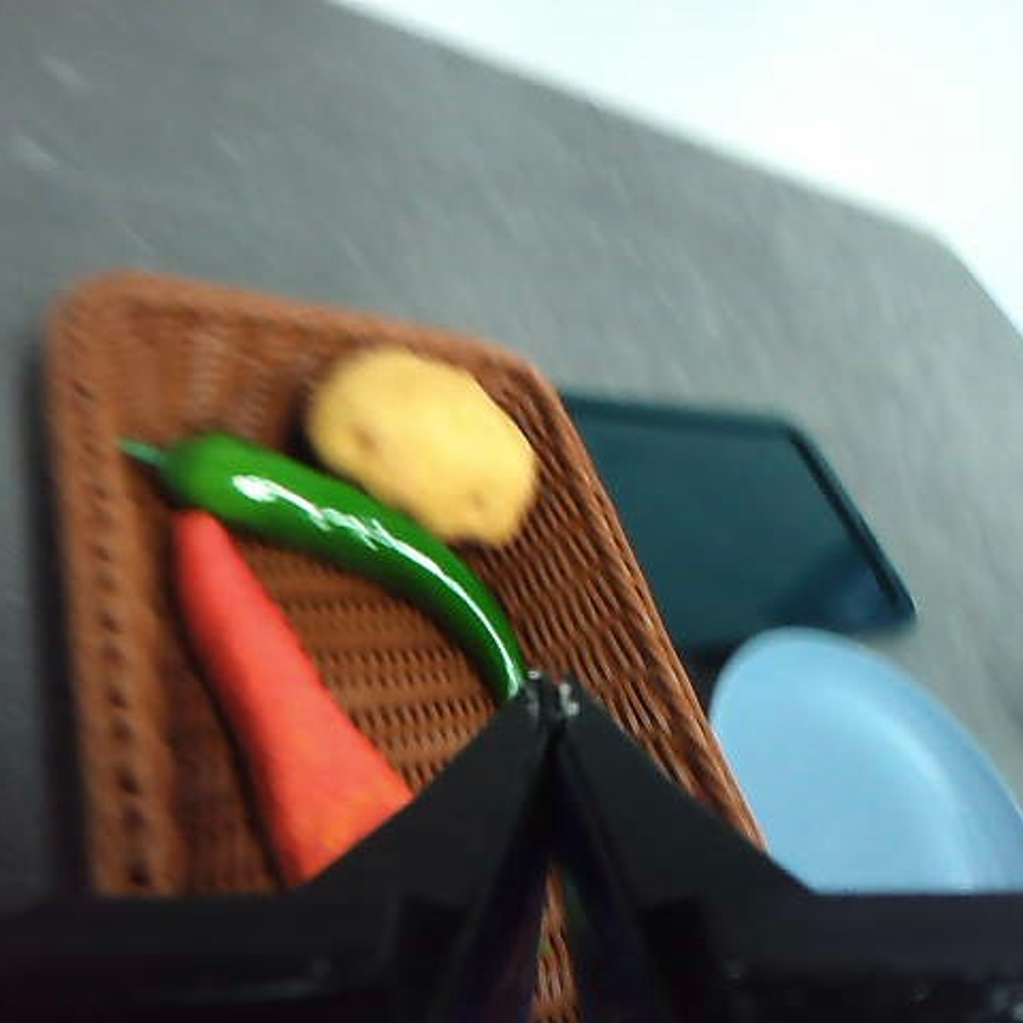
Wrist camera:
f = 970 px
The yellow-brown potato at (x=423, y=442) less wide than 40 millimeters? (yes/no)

No

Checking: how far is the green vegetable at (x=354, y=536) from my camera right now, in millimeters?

338 millimeters

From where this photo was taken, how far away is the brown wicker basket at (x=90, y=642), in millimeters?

239 millimeters

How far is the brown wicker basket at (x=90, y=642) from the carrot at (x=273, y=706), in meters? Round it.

0.06 meters

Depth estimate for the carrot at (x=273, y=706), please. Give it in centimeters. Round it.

28 centimeters

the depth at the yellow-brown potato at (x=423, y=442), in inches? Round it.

13 inches

